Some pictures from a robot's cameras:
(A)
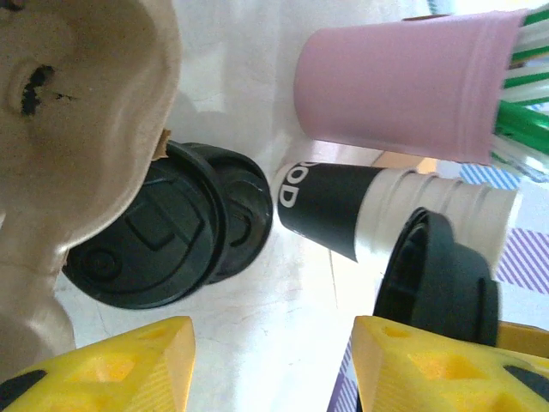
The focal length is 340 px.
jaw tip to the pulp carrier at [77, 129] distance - 0.096 m
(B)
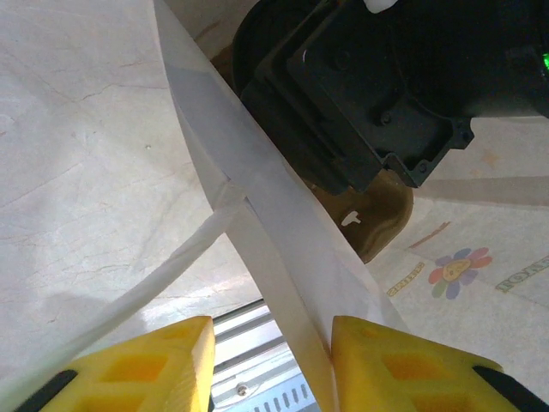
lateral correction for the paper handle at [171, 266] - left
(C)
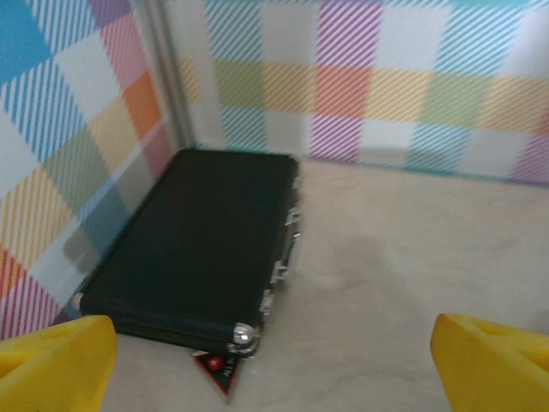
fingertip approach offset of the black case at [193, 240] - 0.281 m
